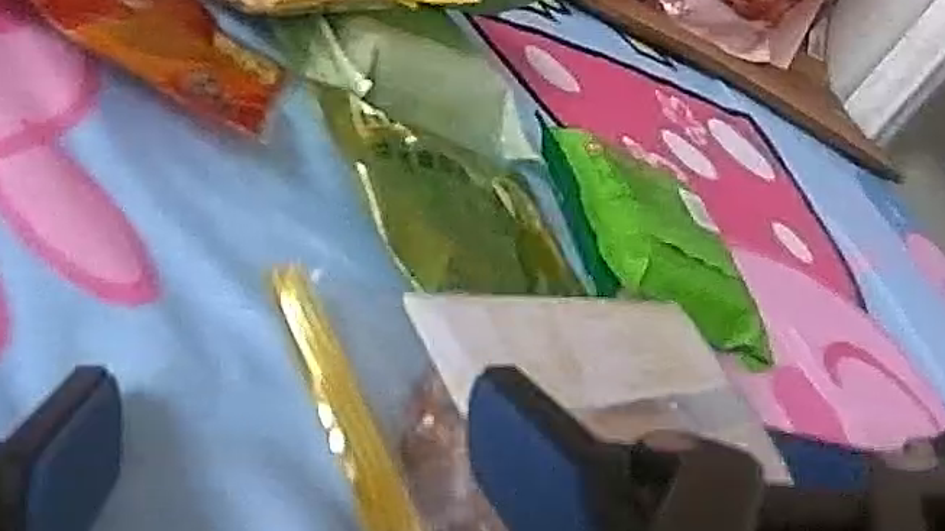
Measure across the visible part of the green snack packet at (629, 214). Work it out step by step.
Actual size ≈ 7.7 cm
Endpoints: (573, 129), (718, 349)
Size in the image = √((718 − 573)² + (349 − 129)²) = 263 px
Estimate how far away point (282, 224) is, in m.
0.226
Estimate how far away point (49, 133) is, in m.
0.205
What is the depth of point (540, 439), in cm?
11.6
